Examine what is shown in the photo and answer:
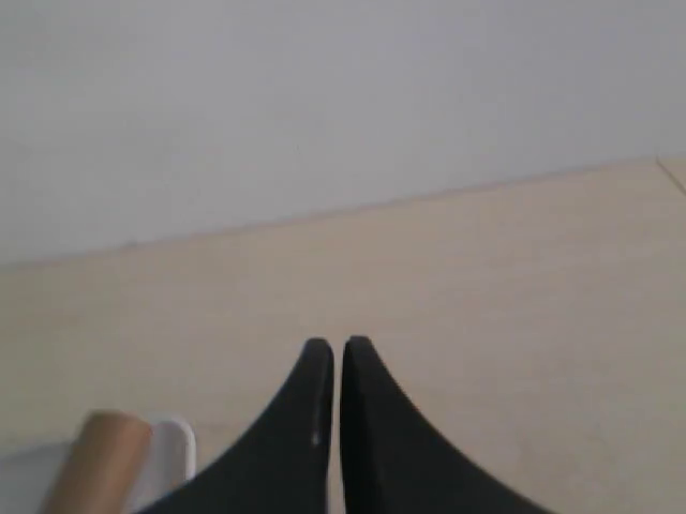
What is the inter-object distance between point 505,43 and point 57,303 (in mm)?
520

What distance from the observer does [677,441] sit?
377 mm

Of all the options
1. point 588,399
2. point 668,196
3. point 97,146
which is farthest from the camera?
point 668,196

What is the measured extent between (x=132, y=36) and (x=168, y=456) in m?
0.339

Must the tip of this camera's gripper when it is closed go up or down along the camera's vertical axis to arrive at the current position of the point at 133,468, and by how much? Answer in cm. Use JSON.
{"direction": "down", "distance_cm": 13.7}

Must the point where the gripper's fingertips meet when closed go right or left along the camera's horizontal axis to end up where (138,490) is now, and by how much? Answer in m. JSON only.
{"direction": "left", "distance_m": 0.152}

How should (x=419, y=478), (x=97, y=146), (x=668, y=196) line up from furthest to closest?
(x=668, y=196) > (x=97, y=146) > (x=419, y=478)

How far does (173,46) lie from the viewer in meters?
0.445

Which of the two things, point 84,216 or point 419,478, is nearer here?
point 419,478

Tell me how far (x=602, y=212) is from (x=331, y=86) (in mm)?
307

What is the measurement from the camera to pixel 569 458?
1.244 feet

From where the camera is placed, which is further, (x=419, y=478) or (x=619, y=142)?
(x=619, y=142)

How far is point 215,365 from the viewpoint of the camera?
18.88 inches

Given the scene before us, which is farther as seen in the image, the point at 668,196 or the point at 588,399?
the point at 668,196

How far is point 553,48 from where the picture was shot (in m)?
0.491

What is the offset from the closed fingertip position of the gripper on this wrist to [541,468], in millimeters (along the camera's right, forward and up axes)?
(142, 257, -134)

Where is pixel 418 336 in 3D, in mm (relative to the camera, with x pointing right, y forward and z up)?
(69, 471, -91)

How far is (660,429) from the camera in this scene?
38.4 cm

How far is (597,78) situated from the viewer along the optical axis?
519 millimetres

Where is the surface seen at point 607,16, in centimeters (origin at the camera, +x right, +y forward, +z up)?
(23.7, 47.5, 19.4)

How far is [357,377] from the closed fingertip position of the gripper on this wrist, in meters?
0.025

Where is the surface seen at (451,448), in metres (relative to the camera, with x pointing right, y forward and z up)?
(0.016, 0.076, -0.031)

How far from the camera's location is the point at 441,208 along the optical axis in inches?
23.26

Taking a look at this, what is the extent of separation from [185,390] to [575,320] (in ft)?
1.128

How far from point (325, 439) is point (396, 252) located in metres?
0.477

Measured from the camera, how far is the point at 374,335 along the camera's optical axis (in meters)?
0.478

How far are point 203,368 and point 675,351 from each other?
0.397 meters
